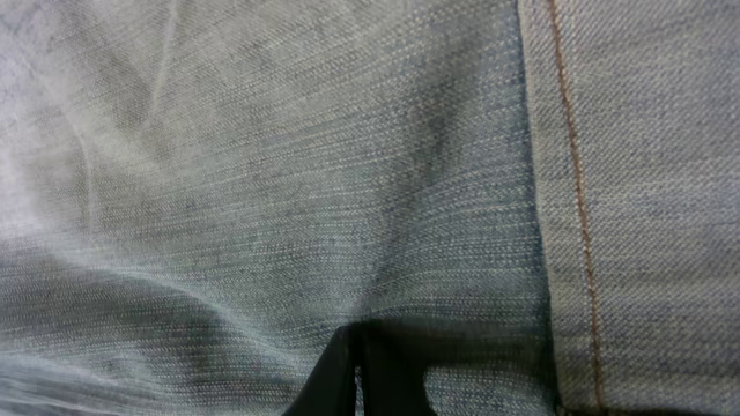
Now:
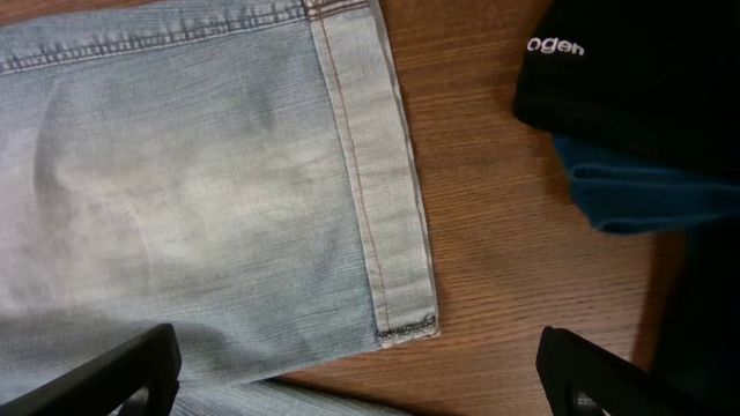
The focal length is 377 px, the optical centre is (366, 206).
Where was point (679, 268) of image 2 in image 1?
out of view
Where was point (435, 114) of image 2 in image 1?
out of view
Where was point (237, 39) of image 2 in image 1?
out of view
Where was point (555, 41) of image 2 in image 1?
out of view
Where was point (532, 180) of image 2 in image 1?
out of view
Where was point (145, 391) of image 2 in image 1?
on the gripper
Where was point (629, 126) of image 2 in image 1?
out of view
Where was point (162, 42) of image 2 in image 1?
out of view
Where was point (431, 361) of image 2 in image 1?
out of view
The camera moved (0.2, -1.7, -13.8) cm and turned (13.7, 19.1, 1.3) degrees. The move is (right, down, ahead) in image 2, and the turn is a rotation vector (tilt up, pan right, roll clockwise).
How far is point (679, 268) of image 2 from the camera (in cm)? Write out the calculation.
In image 1: out of view, so can't triangulate
Depth ≈ 20.5 cm
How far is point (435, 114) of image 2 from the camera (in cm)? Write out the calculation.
In image 1: out of view, so can't triangulate
Depth ≈ 20.3 cm
